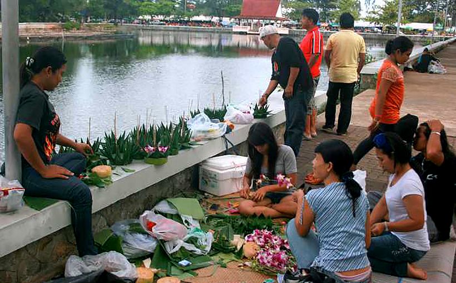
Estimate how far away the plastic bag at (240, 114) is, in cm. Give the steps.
Endpoints: (223, 117), (253, 117)
Physical size ≈ 31.5 cm
Size in pixels = 253 − 223 = 30 px
Focal length ≈ 540 px
Depth = focal length × physical size / size in pixels = 540 × 31.5 / 30 = 567.0 cm
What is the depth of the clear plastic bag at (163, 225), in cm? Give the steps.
Endpoints: (139, 217), (185, 236)
Physical size ≈ 33.3 cm
Size in pixels = √((185 − 139)² + (236 − 217)²) = 50 px
Depth = focal length × physical size / size in pixels = 540 × 33.3 / 50 = 359.6 cm
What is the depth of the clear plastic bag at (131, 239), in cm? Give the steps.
Endpoints: (127, 219), (145, 256)
Physical size ≈ 26.9 cm
Size in pixels = √((145 − 127)² + (256 − 219)²) = 41 px
Depth = focal length × physical size / size in pixels = 540 × 26.9 / 41 = 354.3 cm
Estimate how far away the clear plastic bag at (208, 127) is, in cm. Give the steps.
Endpoints: (187, 125), (227, 125)
Physical size ≈ 36.3 cm
Size in pixels = 227 − 187 = 40 px
Depth = focal length × physical size / size in pixels = 540 × 36.3 / 40 = 490.1 cm
